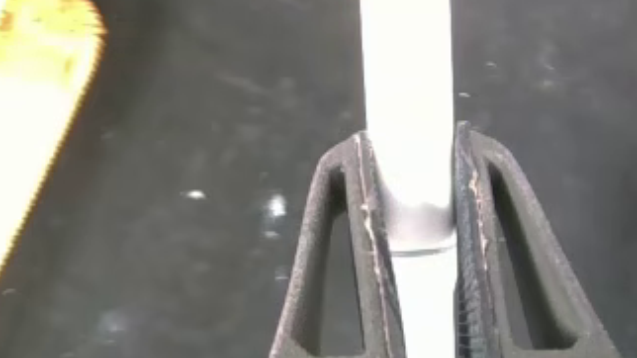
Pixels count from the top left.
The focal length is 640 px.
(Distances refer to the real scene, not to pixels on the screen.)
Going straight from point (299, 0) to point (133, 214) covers 11.7 cm.
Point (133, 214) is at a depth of 27.8 cm.
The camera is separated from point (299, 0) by 28.0 cm.
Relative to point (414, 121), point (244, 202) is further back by 15.2 cm.
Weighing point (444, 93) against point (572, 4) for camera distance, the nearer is point (444, 93).
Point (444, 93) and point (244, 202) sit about 16.4 cm from each other.
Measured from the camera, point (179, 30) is 28.8 cm away.
